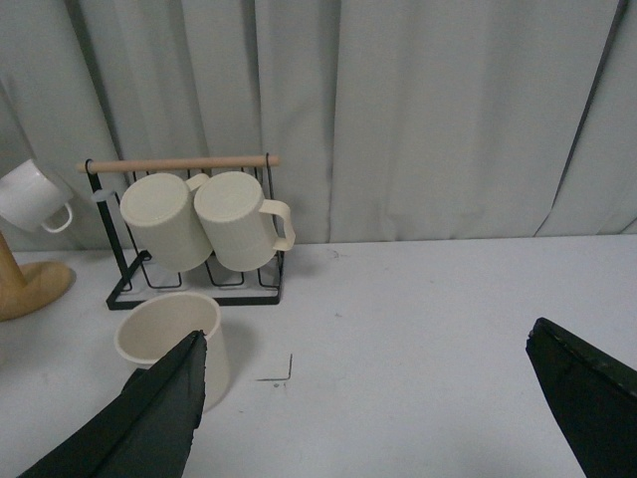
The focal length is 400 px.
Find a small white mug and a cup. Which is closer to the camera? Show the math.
Small white mug: at (30, 196), depth ≈ 48.5 cm
Cup: at (233, 209), depth ≈ 42.0 cm
Compare the depths: 42.0 < 48.5
Closer to the camera: cup
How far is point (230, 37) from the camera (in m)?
0.443
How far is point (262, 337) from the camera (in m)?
0.467
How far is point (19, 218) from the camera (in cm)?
48.2
